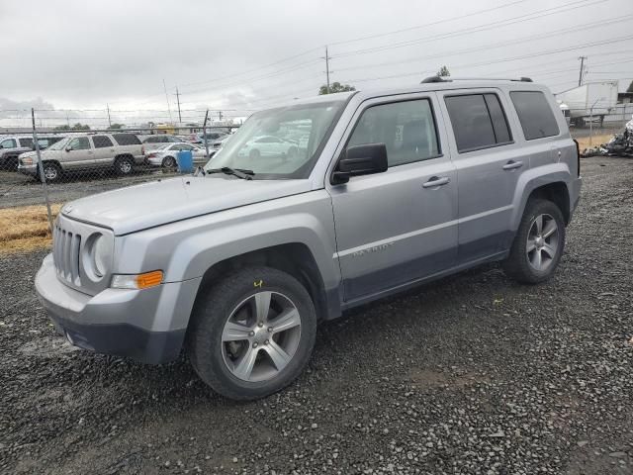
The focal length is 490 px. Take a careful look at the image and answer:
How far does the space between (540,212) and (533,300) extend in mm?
827

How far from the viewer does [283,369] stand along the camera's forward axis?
3.12 metres

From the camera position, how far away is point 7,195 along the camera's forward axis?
49.3 feet

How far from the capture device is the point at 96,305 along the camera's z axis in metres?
2.58

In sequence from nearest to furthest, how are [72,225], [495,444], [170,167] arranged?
[495,444] < [72,225] < [170,167]

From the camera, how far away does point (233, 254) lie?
2.81 metres

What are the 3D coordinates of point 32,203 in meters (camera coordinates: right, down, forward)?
(-7.44, -0.89, 12.85)

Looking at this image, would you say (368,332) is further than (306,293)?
Yes

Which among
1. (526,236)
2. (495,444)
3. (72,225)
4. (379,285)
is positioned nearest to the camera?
(495,444)

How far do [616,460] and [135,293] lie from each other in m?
2.53

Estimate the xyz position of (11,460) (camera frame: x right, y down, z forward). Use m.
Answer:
(-1.60, 1.17, 2.58)

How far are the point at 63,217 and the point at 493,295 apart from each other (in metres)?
3.64

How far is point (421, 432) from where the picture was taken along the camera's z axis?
267 centimetres

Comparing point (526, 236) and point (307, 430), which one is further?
point (526, 236)

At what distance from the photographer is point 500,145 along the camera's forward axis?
14.0 ft

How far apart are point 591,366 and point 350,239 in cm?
179

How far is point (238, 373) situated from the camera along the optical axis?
117 inches

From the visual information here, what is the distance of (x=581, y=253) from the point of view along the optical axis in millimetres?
5719

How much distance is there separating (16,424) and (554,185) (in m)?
4.79

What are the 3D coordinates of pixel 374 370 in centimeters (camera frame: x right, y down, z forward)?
(39, 91, 335)

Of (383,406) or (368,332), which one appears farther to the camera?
(368,332)

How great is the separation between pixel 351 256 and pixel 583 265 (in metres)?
3.27

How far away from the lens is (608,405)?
2816 mm
